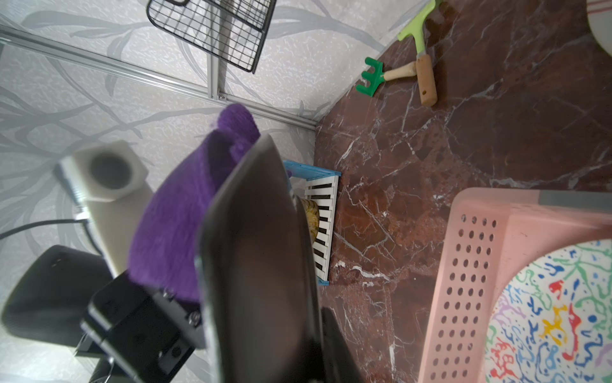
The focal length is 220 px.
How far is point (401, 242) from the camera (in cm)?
38.5
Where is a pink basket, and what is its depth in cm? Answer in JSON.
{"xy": [508, 226], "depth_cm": 24.3}
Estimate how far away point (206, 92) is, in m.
0.743
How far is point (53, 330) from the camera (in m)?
0.176
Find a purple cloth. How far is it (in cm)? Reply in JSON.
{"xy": [162, 249], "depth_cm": 7.3}
